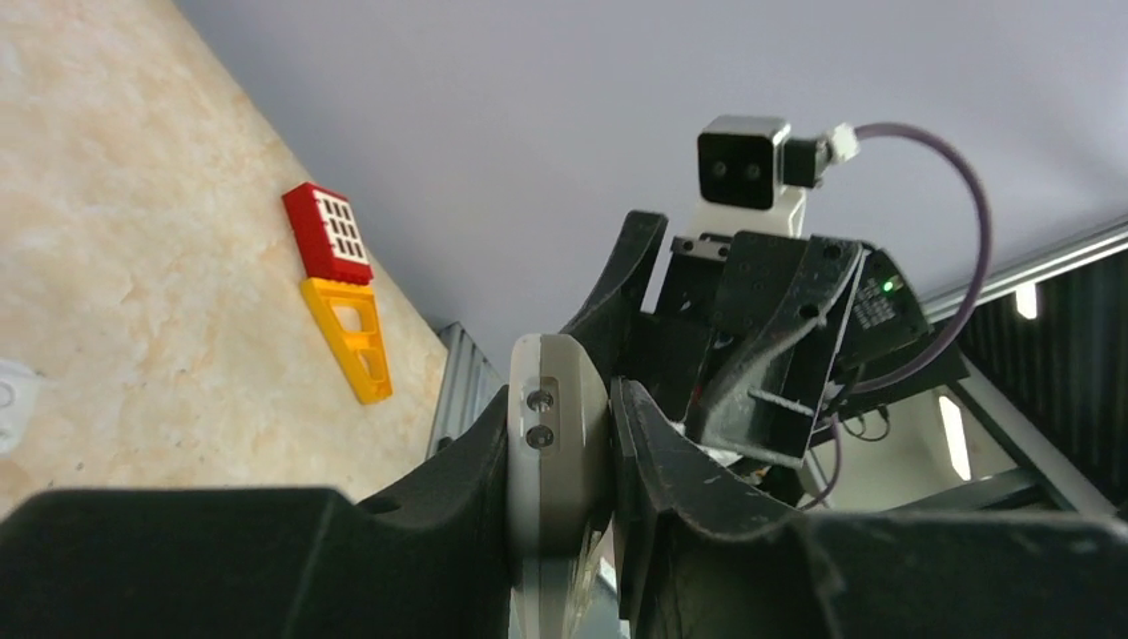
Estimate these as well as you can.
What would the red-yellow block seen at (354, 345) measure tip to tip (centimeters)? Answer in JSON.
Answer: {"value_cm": 12.5}
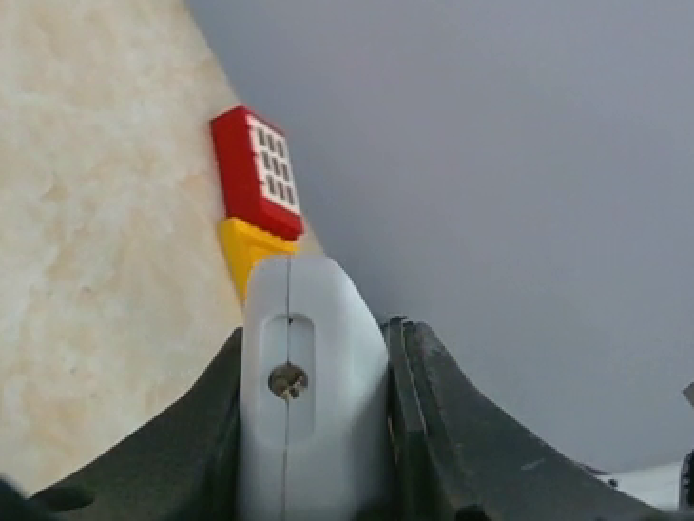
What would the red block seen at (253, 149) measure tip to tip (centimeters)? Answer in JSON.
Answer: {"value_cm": 10.0}
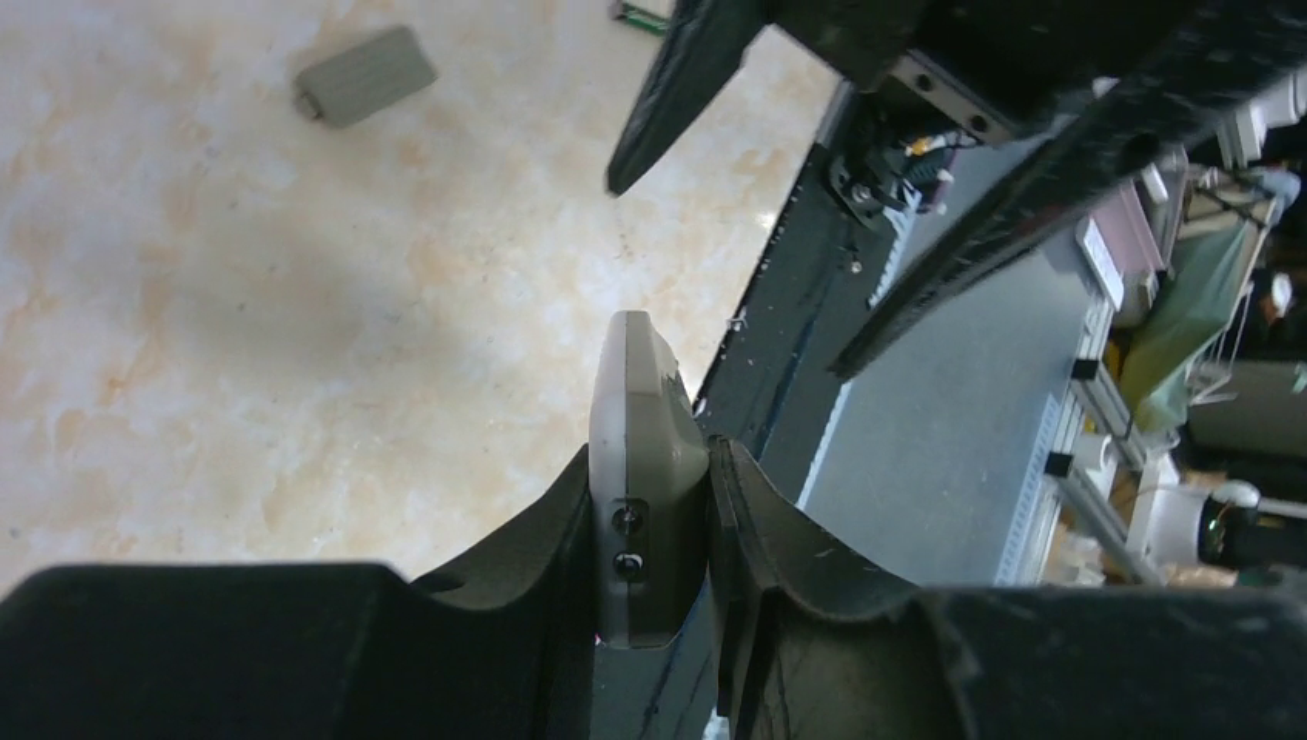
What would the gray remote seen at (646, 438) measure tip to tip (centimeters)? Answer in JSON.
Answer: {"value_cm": 7.0}
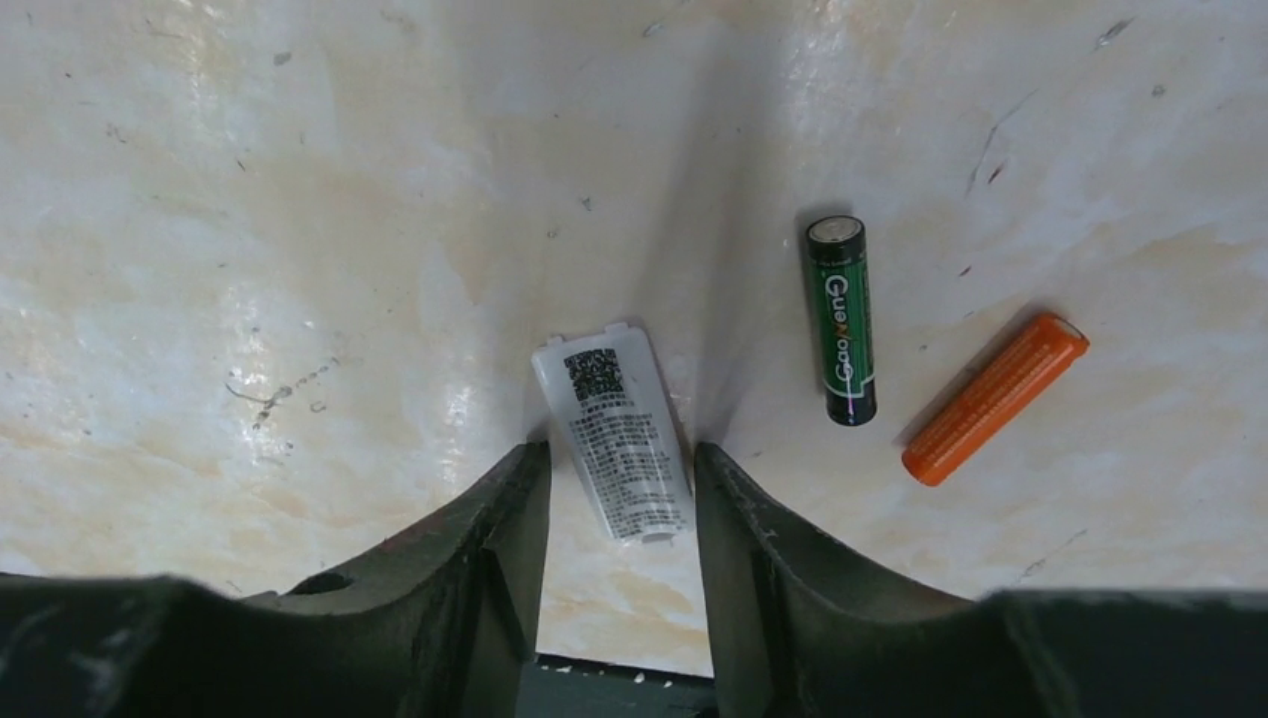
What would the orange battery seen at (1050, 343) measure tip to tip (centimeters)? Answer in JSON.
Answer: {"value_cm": 4.3}
